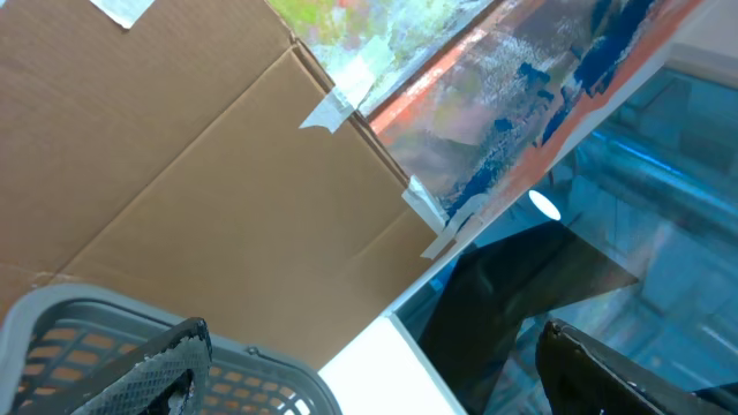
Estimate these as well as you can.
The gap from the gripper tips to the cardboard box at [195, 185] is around 447 mm.
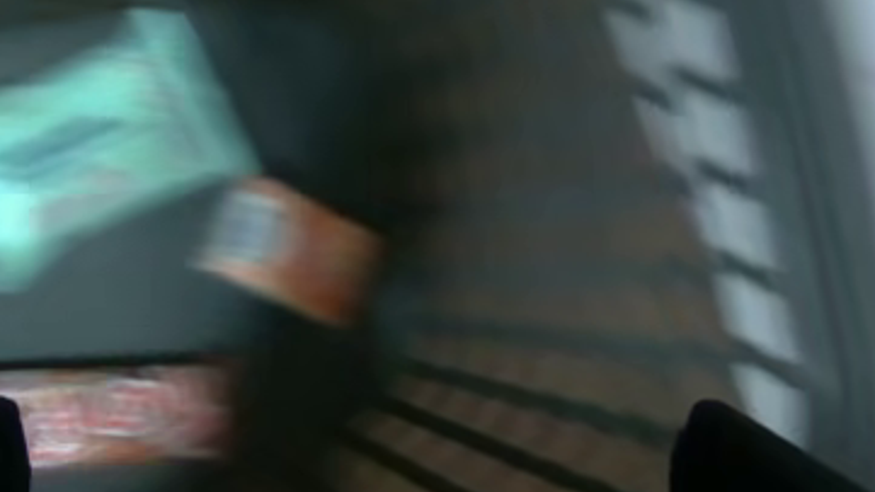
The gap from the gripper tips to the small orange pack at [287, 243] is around 310 mm.
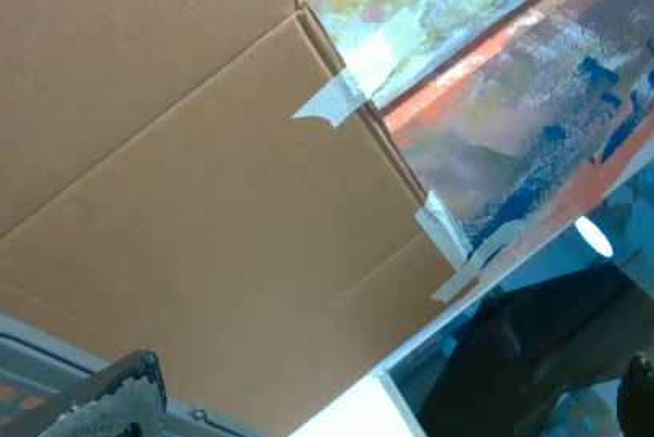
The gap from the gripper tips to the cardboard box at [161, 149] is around 447 mm.
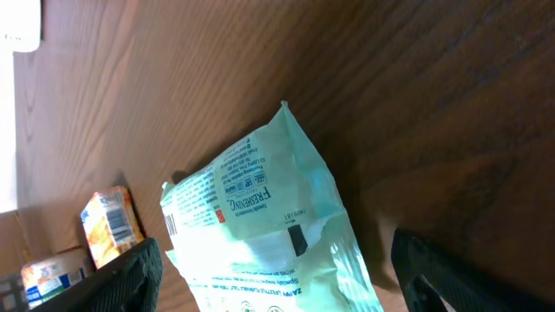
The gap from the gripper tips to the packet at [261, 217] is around 15 mm.
